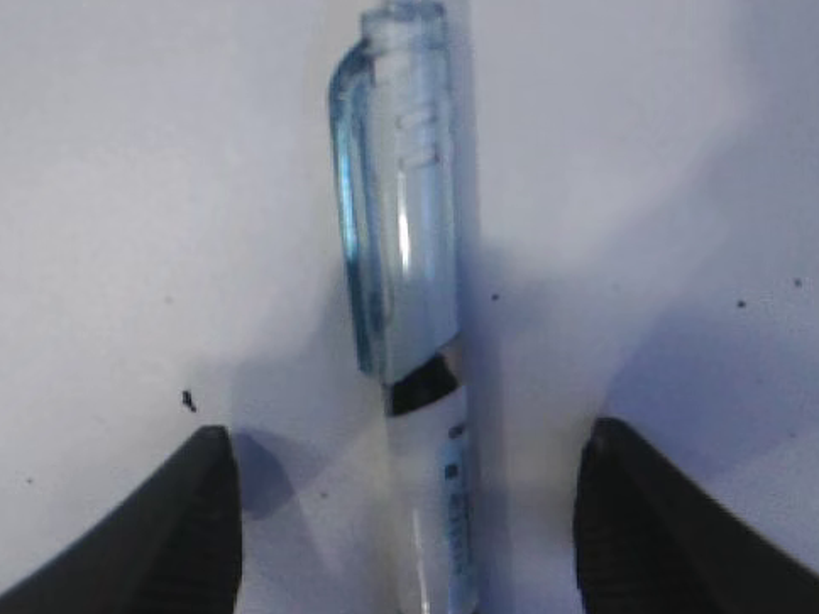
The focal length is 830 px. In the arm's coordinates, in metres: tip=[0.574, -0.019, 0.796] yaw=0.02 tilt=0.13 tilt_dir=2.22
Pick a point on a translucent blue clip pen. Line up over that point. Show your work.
Translucent blue clip pen: pixel (412, 288)
Where the gripper would land: (403, 447)
Offset right in the picture ≈ 0.001 m
Offset up in the picture ≈ 0.025 m
Picture right, in the arm's axes = (cos(yaw), sin(yaw)) = (cos(0.02), sin(0.02)) = (1.000, 0.020)
Picture up, in the arm's axes = (-sin(yaw), cos(yaw)) = (-0.020, 1.000)
Move = offset right * picture right + offset up * picture up = 0.001 * (1.000, 0.020) + 0.025 * (-0.020, 1.000) = (0.001, 0.025) m
Target = tip + move = (0.574, -0.019) + (0.001, 0.025) = (0.575, 0.006) m
Length of the move = sqrt(0.001^2 + 0.025^2) = 0.025 m
Already lined up (within 0.02 m)? 0.025 >= 0.02, so no
